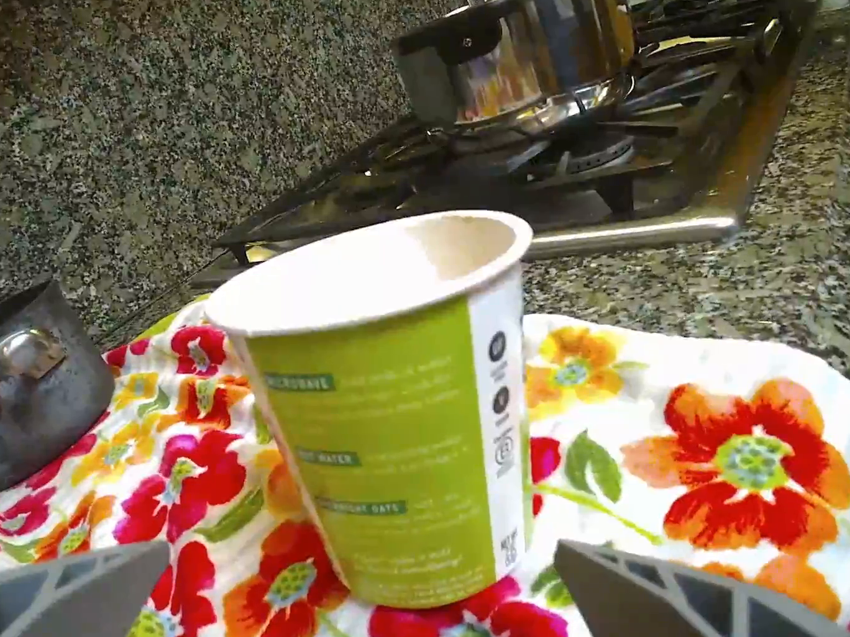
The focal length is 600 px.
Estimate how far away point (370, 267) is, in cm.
19.4
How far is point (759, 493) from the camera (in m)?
0.162
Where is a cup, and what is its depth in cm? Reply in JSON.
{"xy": [390, 421], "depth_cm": 13.7}
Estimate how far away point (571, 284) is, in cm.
31.6
